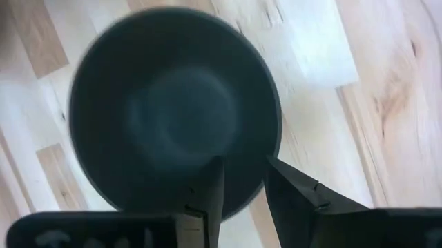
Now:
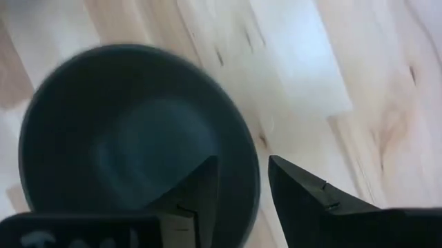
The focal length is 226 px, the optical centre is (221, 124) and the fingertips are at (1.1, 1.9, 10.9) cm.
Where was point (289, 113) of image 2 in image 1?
[302, 85]
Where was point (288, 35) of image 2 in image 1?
[304, 14]
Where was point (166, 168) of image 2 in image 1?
[188, 133]
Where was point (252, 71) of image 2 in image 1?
[270, 45]
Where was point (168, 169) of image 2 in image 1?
[190, 134]
